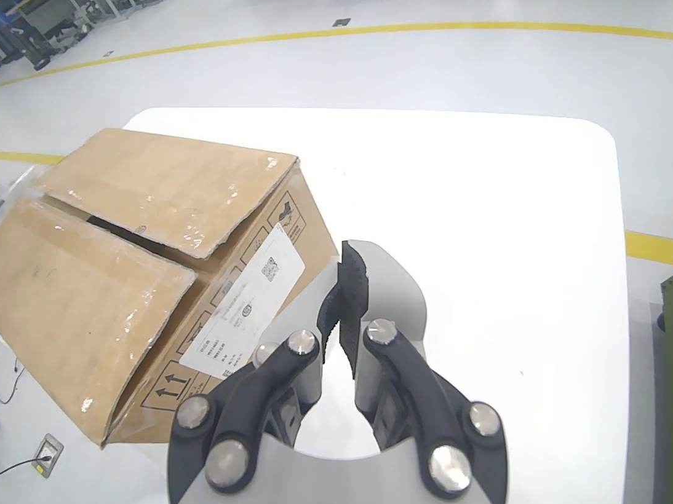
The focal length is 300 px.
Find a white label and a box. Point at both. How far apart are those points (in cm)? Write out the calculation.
White label: pixel (226, 342), depth ~ 23.9 cm
Box: pixel (100, 276), depth ~ 22.2 cm
Difference in the image plane ~ 10.6 cm
Depth difference = 23.9 - 22.2 = 1.7 cm
Total distance = sqrt(difference in the image plane**2 + depth difference**2) = sqrt(10.6**2 + 1.7**2) = 10.7 cm
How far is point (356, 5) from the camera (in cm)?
213.5
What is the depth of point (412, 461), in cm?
5.9
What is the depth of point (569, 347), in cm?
27.5
